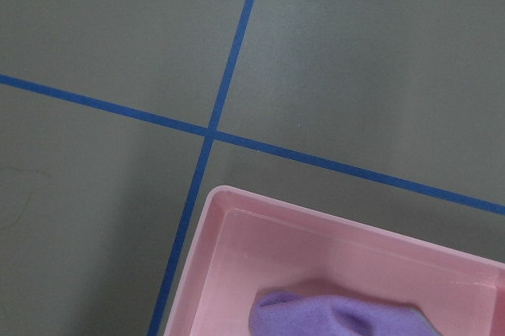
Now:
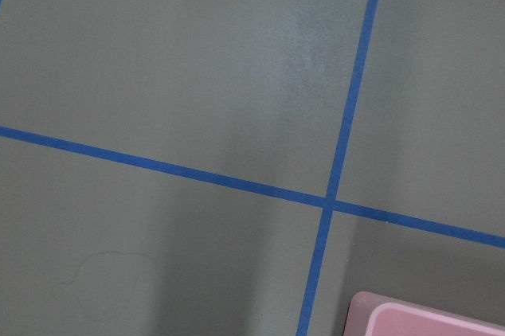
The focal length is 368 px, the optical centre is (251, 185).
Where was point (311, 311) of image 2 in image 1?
[188, 223]
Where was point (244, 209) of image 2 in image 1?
[136, 135]
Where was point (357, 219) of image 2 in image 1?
[233, 147]
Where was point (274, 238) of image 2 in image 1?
[161, 160]
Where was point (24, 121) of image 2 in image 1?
out of view
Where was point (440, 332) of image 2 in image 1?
[294, 241]
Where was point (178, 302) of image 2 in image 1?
[71, 212]
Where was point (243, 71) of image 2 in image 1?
[145, 19]
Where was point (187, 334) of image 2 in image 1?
[78, 240]
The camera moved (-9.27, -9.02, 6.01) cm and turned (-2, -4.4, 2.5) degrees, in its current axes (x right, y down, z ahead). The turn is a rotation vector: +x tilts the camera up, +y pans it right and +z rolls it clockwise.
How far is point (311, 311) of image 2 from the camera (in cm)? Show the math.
Match in image 1: (188, 223)
Lens distortion: small
With the camera's turn undone = (188, 223) rotated by (2, 4.4, -2.5) degrees = (218, 212)
Disparity in y = 212 - 311 = -99 px
Pixels from centre = 212 - 185 = 27 px
Depth = (focal length * move down - pixels from centre * move ahead) / disparity = (368 * (-9.02) - 27 * 6.01) / (-99) = (-3319.36 - 162.27) / (-99) = -3481.63 / (-99) = 35.2 cm
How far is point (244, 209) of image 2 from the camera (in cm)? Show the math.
Match in image 1: (136, 135)
Lens distortion: small
With the camera's turn undone = (136, 135) rotated by (2, 4.4, -2.5) degrees = (164, 127)
Disparity in y = 127 - 209 = -82 px
Pixels from centre = 127 - 185 = -58 px
Depth = (focal length * move down - pixels from centre * move ahead) / disparity = (368 * (-9.02) - (-58) * 6.01) / (-82) = (-3319.36 - (-348.58)) / (-82) = -2970.78 / (-82) = 36.2 cm
